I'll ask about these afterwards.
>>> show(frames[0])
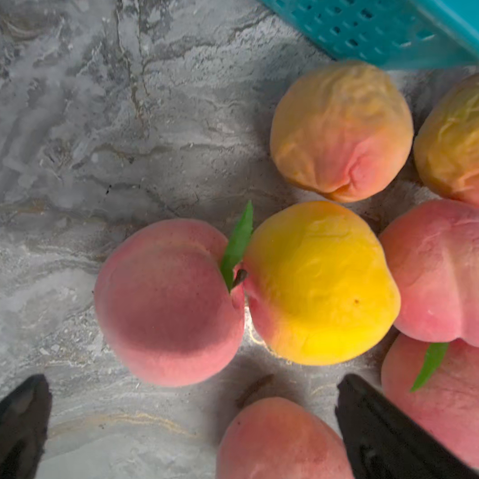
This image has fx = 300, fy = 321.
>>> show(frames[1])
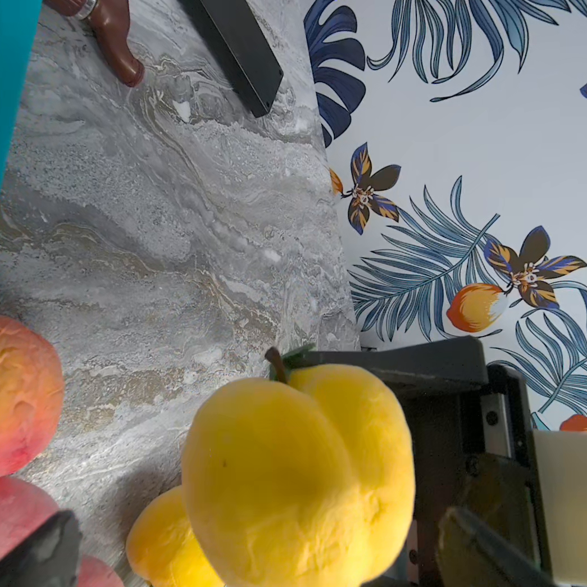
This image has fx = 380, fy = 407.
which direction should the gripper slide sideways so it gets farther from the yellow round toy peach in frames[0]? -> Left.
